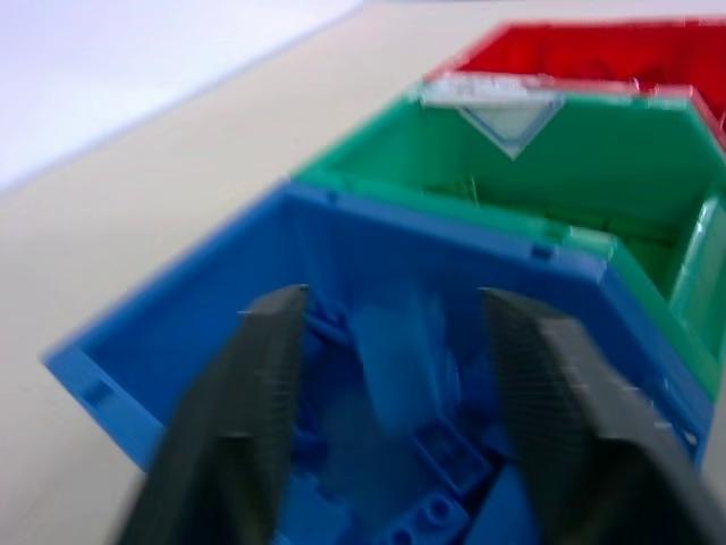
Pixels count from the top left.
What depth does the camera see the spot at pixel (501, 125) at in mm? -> 248 mm.
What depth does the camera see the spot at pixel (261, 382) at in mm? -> 66 mm.
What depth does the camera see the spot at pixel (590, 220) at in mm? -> 248 mm.
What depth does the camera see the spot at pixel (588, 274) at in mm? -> 125 mm.
